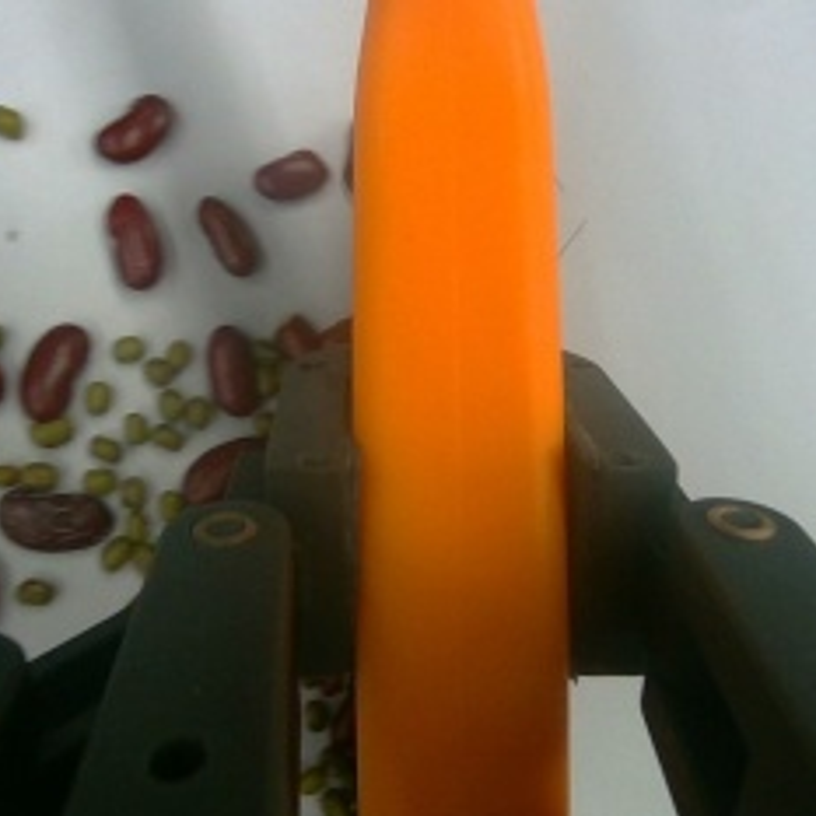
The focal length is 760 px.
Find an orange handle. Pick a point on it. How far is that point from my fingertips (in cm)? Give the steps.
Where the fingertips would meet: at (440, 478), depth: about 11.2 cm
Orange handle: at (460, 618), depth: about 6.2 cm
Ahead = object depth - fingertip depth = 6.2 - 11.2 = -5.0 cm
Right of the fingertips: about -0.2 cm
Down from the fingertips: about 0.8 cm
Total distance = sqrt(ahead^2 + right^2 + down^2) = sqrt((-5.0)^2 + (-0.2)^2 + 0.8^2) = 5.1 cm
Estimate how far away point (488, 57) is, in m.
0.067
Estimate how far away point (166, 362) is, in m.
0.127
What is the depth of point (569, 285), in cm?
15.4
